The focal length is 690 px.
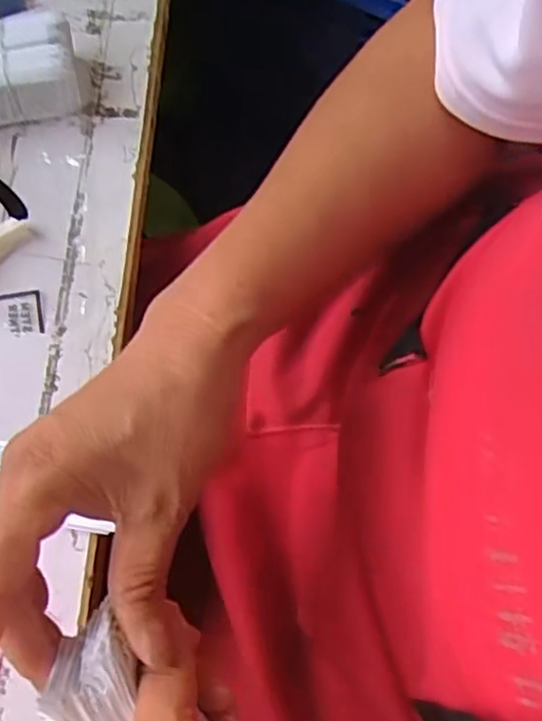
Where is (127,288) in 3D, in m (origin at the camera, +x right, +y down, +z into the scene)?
(-0.082, -0.040, 0.390)

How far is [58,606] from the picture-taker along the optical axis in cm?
31.7

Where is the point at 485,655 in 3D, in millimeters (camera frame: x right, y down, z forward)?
(83, 115, 265)

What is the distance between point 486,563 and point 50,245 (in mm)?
284

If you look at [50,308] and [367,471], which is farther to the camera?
[50,308]

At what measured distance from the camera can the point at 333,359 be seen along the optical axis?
0.398 m

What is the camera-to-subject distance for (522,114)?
0.980ft

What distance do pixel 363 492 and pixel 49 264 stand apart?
0.216 metres

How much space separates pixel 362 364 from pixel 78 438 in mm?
206

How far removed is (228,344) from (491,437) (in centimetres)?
10.9

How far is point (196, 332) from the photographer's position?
259 millimetres

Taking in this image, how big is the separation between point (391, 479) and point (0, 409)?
203 mm

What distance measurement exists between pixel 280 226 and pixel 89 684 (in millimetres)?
192

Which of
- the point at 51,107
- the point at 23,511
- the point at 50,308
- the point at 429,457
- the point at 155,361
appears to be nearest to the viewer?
the point at 23,511

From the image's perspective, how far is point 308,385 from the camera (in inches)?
15.64

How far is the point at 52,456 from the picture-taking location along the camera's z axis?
22.4 centimetres

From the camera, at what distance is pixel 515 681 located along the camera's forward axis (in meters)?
0.256

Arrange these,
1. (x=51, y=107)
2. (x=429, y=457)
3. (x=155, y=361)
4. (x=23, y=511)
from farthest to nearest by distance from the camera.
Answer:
(x=51, y=107) > (x=429, y=457) > (x=155, y=361) > (x=23, y=511)

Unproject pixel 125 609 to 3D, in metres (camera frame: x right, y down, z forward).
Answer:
(-0.053, 0.090, 0.238)

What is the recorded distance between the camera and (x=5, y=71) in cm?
39.4

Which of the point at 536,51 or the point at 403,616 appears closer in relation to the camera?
the point at 536,51

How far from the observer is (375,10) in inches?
30.04

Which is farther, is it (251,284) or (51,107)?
(51,107)
